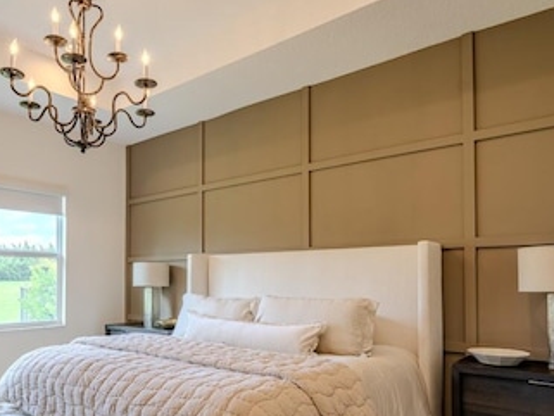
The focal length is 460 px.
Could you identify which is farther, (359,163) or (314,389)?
(359,163)

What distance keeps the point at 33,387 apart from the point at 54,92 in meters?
2.52

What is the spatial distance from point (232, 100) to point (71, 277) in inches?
93.7

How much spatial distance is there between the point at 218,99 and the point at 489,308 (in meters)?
2.67

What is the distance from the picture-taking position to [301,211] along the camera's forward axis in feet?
13.0

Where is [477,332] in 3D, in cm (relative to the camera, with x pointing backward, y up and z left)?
(-311, -81, -123)

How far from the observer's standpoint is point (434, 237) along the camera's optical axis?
11.0 ft

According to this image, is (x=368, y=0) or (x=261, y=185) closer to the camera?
(x=368, y=0)

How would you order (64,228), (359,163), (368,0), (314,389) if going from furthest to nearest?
(64,228), (359,163), (368,0), (314,389)

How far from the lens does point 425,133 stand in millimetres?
3480

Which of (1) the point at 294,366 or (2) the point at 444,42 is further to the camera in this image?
(2) the point at 444,42

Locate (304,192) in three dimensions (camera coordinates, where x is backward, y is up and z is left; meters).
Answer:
(-3.94, 0.10, -0.19)

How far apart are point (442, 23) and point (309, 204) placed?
58.2 inches

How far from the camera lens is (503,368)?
261 cm

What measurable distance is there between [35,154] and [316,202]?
2.74 m

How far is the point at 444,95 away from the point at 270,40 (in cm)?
122

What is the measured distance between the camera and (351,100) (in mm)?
3815

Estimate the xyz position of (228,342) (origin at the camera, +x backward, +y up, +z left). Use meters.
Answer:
(-2.93, -0.89, 0.33)

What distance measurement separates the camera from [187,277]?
4.47m

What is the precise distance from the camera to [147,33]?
358cm

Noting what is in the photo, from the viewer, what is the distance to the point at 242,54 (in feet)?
11.5

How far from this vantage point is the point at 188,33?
3.66 meters

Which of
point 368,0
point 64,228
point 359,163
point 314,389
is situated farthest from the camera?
point 64,228
